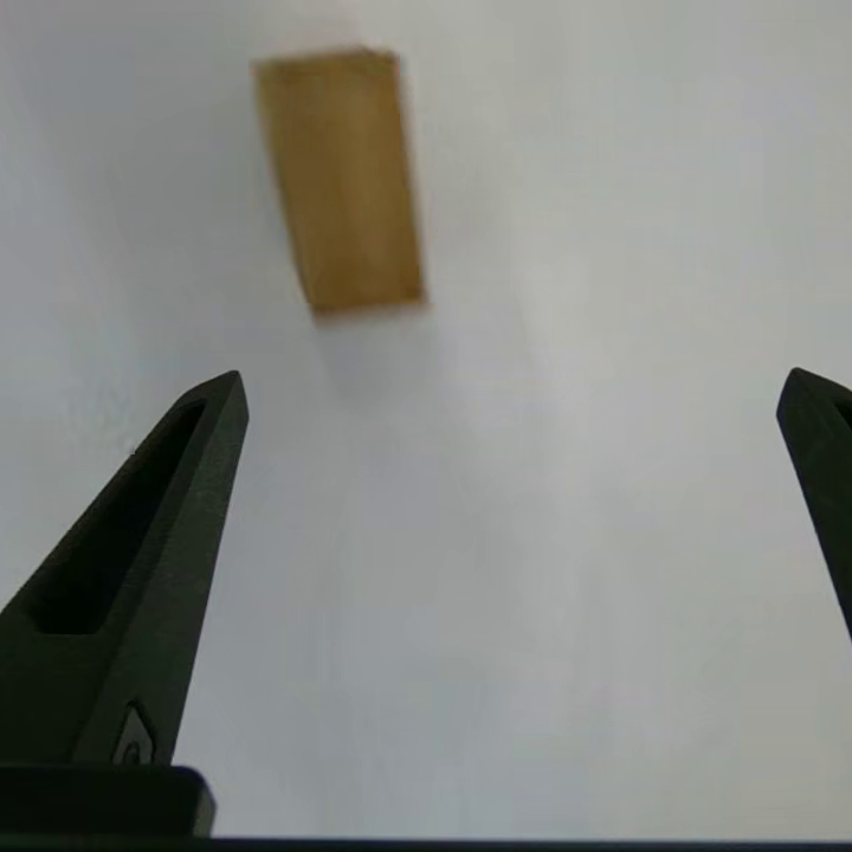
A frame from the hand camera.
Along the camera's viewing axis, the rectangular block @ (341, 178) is 0.187 m out.
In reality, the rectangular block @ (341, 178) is 0.033 m wide.
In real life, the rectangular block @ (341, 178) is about 0.063 m long.
